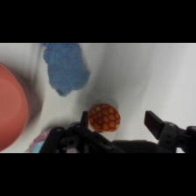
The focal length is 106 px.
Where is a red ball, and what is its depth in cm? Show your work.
Location: (104, 117)
Edge pixels: (104, 103), (104, 131)
Span in pixels = 131 - 103 = 28 px
True span ≈ 5.4 cm
Distance from the camera = focal length × true span / span in pixels = 106 × 5.4 / 28 = 20.4 cm
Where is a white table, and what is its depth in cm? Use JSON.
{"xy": [144, 74], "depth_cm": 25.5}
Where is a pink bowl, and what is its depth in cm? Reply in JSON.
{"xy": [10, 107], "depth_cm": 22.1}
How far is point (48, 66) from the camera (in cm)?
18.6
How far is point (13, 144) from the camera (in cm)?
23.9
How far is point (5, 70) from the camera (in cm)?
18.7
